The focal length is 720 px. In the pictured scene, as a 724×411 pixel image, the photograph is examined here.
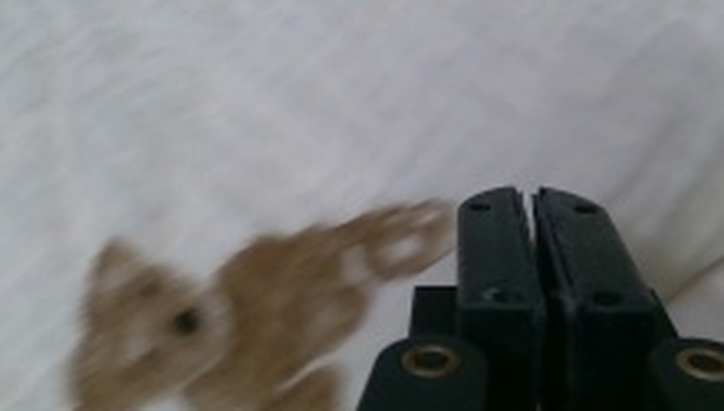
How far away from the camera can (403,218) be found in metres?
0.14

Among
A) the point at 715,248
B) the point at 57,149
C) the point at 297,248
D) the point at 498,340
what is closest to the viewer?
the point at 498,340

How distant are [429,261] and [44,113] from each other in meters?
0.10

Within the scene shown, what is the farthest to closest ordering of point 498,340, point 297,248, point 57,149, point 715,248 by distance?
point 57,149, point 297,248, point 715,248, point 498,340

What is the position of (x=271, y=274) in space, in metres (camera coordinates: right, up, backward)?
(-0.017, -0.014, -0.145)

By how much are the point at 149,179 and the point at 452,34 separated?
74 millimetres

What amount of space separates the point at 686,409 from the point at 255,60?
13.2 cm

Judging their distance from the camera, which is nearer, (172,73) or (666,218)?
(666,218)

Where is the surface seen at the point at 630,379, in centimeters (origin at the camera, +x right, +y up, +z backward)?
(2.8, -1.8, -7.2)

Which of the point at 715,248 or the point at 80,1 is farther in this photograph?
the point at 80,1

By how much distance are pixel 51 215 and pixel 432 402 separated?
125 mm

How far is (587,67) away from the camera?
14.8cm

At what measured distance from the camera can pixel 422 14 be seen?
0.16m

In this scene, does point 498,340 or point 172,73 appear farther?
point 172,73

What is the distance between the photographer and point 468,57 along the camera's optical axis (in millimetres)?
156

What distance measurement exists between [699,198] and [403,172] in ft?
0.19

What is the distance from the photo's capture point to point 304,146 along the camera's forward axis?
156mm

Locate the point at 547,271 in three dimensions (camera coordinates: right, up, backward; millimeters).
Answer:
(23, -8, -87)

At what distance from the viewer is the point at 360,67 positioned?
0.16 meters

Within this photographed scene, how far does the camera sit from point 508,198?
0.333 ft

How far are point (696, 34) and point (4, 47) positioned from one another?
165 mm

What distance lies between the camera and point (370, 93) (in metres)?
0.16

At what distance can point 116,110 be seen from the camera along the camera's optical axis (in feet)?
0.57
